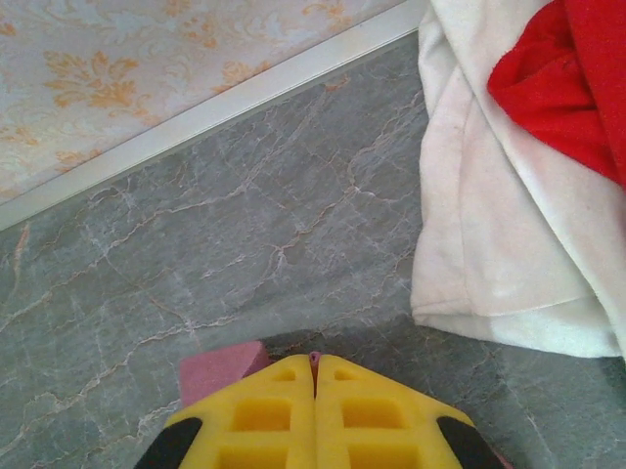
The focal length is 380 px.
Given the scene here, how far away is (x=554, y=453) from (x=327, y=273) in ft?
0.40

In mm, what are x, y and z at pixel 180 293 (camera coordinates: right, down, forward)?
(-80, 36, 223)

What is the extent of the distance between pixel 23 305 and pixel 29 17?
187 mm

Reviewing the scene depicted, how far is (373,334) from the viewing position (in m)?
0.18

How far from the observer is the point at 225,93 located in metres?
0.24

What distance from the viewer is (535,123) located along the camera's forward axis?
6.17 inches

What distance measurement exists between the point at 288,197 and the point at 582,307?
0.470 feet

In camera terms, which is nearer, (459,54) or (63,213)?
(459,54)

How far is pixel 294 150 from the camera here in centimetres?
21.4

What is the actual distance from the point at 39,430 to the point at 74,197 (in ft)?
0.50

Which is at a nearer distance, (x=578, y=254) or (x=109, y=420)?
(x=578, y=254)

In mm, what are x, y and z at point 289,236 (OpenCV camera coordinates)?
(-15, 3, 207)

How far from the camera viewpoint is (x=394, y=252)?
188mm

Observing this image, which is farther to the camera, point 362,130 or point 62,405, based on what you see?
point 62,405

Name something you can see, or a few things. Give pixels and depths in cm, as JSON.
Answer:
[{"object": "metal frame rail", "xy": [226, 103], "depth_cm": 23.9}]

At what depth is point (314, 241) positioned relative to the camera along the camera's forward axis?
0.662 ft

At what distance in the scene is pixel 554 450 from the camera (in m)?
0.15

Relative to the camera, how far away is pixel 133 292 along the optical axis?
0.767ft
